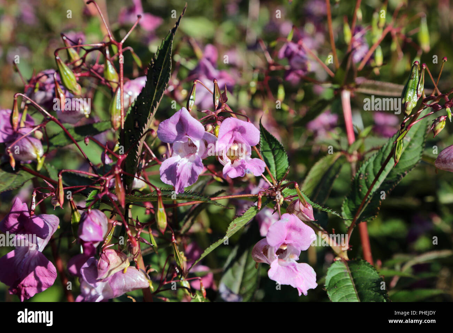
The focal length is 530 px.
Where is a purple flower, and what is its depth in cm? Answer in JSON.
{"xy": [183, 149], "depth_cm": 23.4}
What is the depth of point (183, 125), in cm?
22.4
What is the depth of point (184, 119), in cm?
22.1
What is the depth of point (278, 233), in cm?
21.6
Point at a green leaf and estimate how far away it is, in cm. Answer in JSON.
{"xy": [147, 103], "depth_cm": 23.0}
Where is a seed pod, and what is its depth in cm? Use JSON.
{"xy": [411, 90], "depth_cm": 22.3}
